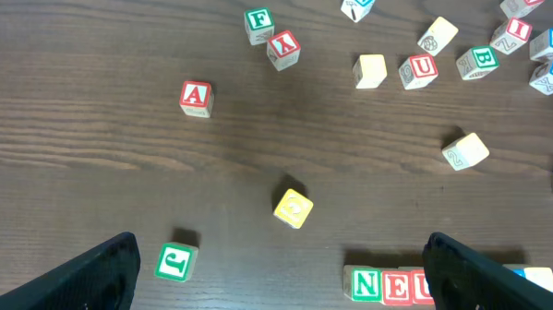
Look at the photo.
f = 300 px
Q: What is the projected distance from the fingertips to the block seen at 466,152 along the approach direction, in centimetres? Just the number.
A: 22.6
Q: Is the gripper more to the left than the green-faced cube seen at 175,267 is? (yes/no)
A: No
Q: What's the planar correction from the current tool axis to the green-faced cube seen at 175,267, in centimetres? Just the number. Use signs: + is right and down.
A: [-9.7, 15.6]
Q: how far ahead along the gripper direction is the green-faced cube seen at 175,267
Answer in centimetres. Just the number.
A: 13.2
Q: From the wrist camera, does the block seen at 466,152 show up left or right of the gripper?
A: right
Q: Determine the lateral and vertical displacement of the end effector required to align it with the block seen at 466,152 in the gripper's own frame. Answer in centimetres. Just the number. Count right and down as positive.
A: [21.1, 8.3]
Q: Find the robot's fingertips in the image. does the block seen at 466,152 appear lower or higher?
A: Higher
